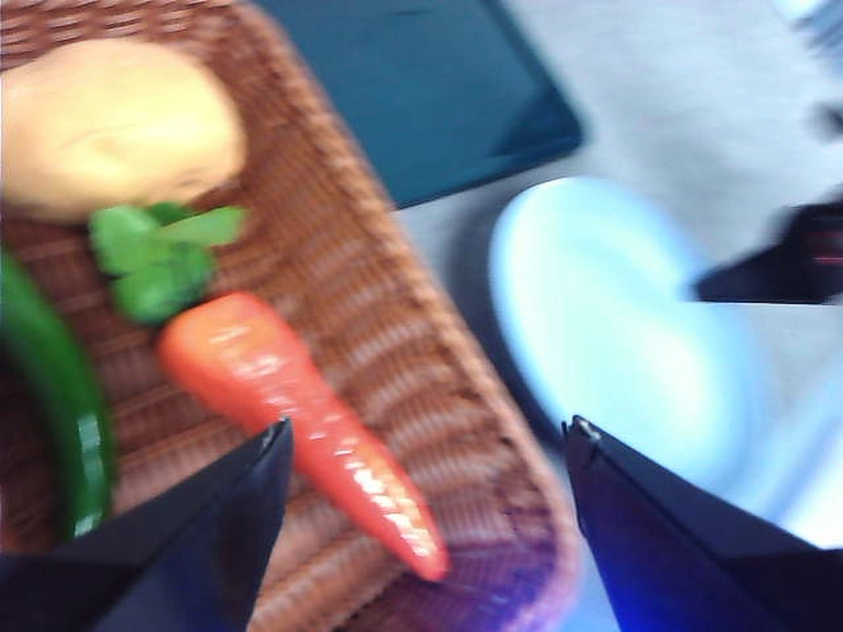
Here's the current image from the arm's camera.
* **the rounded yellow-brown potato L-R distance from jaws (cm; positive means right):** -10.8
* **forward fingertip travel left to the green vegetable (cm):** 6.0
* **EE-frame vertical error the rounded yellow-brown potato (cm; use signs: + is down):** -6.1
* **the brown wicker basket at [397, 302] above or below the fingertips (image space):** above
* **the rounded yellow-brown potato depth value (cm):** 20.7
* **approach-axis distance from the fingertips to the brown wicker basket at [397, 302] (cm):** 11.7
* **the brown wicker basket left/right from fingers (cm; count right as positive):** -1.4
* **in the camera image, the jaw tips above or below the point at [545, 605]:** above
